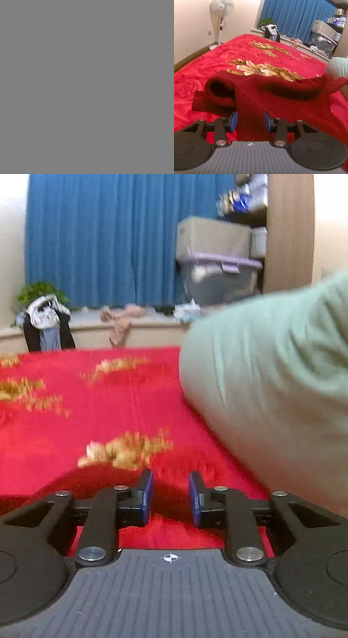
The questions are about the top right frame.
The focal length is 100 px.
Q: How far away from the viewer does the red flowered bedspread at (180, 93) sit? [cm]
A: 25.4 centimetres
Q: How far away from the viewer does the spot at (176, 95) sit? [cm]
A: 24.4 centimetres
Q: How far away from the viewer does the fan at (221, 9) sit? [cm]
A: 122.3 centimetres
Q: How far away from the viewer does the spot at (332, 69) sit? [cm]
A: 89.1 centimetres
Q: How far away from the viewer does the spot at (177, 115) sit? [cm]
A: 19.7 centimetres
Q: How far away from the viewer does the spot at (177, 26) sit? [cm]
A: 74.5 centimetres
